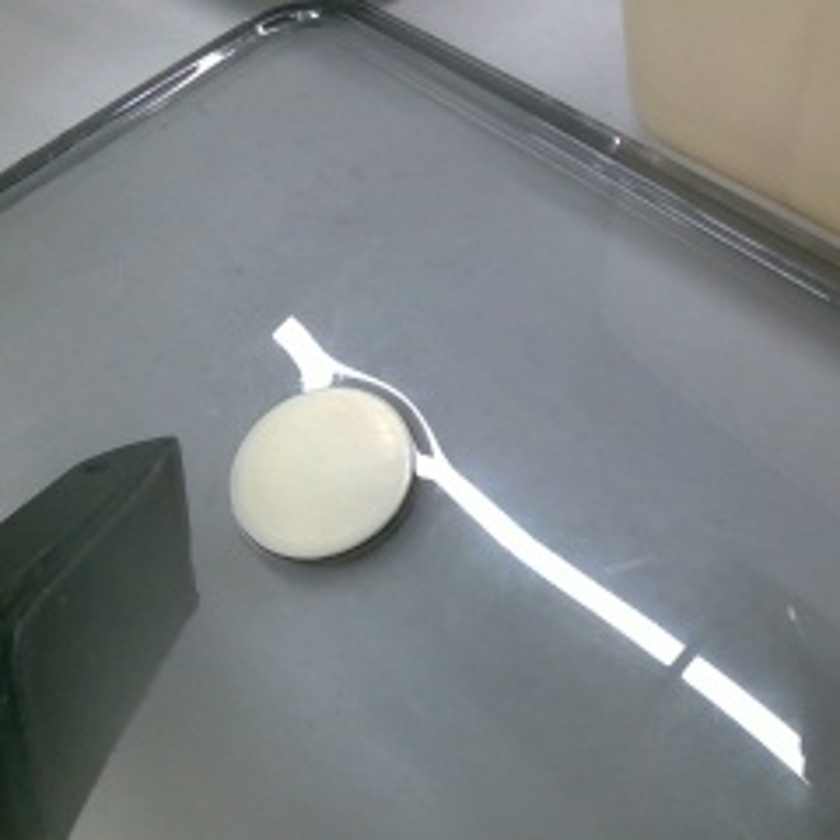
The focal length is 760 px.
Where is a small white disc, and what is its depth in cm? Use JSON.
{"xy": [323, 460], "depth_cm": 14.2}
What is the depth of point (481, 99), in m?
0.199
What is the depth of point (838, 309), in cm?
14.6
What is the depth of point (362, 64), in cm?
21.7
